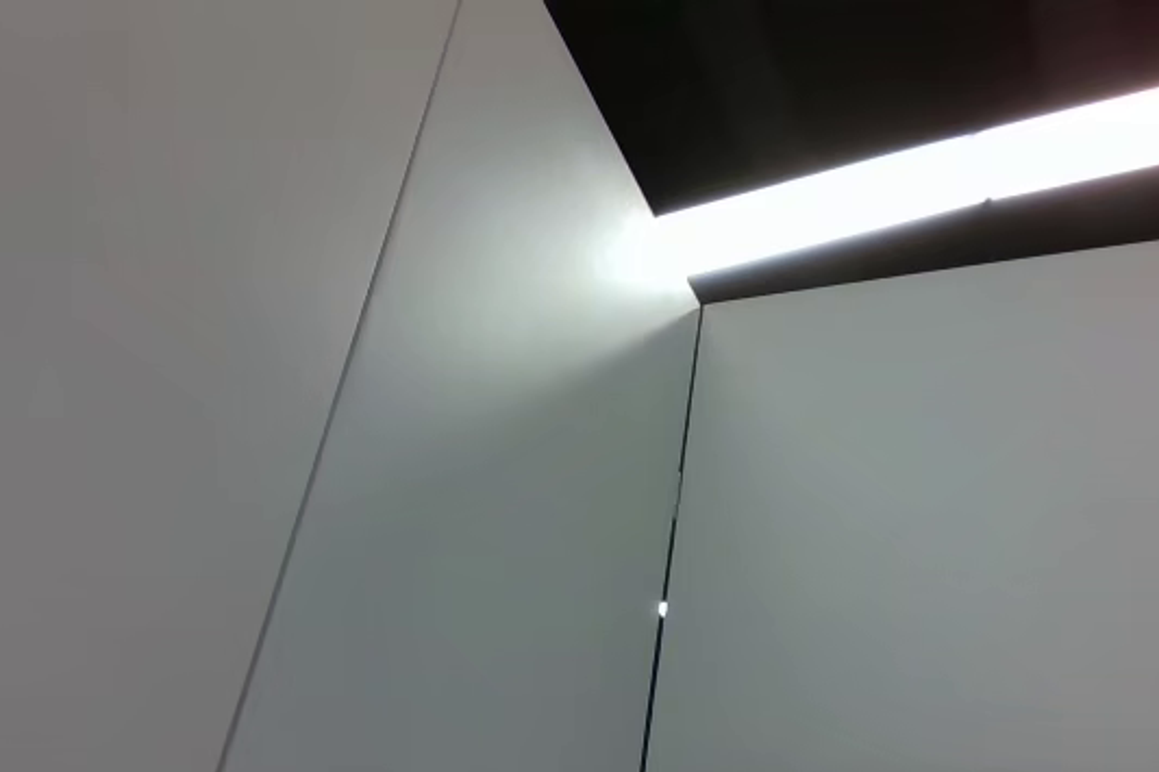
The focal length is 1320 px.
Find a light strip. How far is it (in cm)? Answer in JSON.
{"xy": [1149, 129], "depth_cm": 206.9}
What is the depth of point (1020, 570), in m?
0.855
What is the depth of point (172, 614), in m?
0.510
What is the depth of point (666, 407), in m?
1.037
